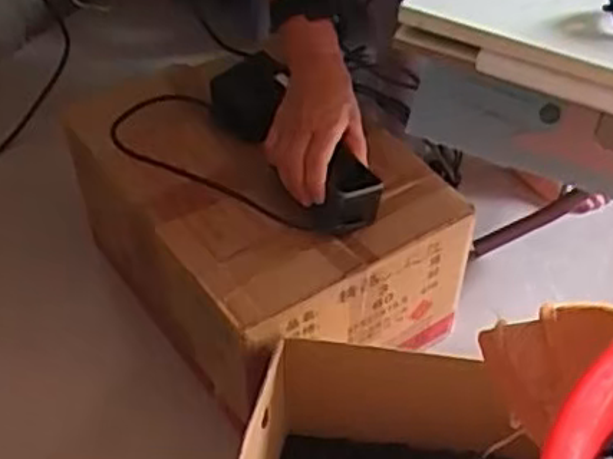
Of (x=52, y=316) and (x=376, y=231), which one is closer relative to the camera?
(x=376, y=231)

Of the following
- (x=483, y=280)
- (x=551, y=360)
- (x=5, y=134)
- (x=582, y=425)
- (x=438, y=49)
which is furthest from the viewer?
(x=5, y=134)

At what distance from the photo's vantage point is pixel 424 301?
911 mm

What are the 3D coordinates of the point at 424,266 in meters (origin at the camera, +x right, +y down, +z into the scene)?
(0.119, 0.037, 0.867)

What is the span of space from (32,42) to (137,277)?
536 mm

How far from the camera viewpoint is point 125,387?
121.8 cm

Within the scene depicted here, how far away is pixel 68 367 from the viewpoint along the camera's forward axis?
4.012ft

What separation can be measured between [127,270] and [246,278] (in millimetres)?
196

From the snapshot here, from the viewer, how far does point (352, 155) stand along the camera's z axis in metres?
0.89

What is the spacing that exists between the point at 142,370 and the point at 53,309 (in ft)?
0.48

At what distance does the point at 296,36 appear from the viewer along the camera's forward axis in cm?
87.0

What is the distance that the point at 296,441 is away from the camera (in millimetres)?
881

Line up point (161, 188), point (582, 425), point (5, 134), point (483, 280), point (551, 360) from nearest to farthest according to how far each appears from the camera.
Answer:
point (582, 425) → point (551, 360) → point (161, 188) → point (483, 280) → point (5, 134)

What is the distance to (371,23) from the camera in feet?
3.27

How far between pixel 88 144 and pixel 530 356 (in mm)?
581

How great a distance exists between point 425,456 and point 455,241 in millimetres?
218

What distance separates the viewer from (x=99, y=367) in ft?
4.00

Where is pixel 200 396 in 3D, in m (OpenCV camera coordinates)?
(-0.145, 0.230, 1.197)

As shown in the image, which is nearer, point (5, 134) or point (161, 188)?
point (161, 188)

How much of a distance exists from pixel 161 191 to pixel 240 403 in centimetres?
22.0

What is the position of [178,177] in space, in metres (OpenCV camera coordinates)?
(-0.120, -0.049, 0.828)

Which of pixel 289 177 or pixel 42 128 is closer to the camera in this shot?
pixel 289 177

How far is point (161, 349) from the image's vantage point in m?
1.19
